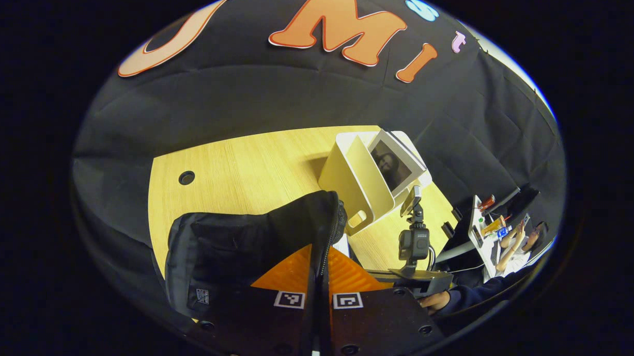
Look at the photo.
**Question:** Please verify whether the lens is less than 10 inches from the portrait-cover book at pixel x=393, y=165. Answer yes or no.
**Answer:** No.

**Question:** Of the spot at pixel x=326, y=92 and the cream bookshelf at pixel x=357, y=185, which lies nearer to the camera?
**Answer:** The cream bookshelf at pixel x=357, y=185.

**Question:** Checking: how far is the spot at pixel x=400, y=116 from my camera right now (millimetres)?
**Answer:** Around 844 millimetres.

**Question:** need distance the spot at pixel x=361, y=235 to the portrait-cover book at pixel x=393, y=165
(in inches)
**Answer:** Around 9.1 inches.

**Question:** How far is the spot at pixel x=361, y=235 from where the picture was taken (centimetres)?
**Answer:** Around 42.3 centimetres.

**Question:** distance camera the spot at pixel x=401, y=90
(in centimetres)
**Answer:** Around 60.0 centimetres.

